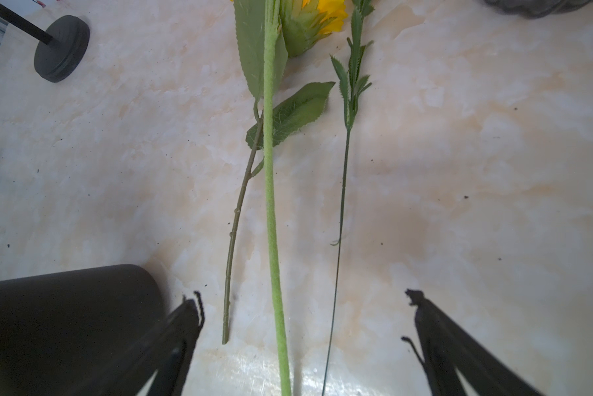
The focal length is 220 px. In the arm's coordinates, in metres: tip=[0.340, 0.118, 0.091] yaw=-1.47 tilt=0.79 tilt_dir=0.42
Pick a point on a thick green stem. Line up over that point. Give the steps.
Thick green stem: at (272, 25)
Spot straight below the gripper: (339, 290)
Gap right in the picture ≈ -0.033 m
Gap up in the picture ≈ 0.178 m
Picture right, in the arm's axes = (cos(yaw), sin(yaw)) = (cos(-1.47), sin(-1.47)) = (0.101, -0.995)
Picture up, in the arm's axes = (-sin(yaw), cos(yaw)) = (0.995, 0.101)
Move = gap right * picture right + gap up * picture up = -0.033 * (0.101, -0.995) + 0.178 * (0.995, 0.101) = (0.174, 0.051) m
New position = tip + move = (0.340, 0.118) + (0.174, 0.051) = (0.514, 0.169) m
Length of the move = sqrt(0.174^2 + 0.051^2) = 0.181 m
Lined up to begin with (within 0.02 m)? 0.181 >= 0.02, so no
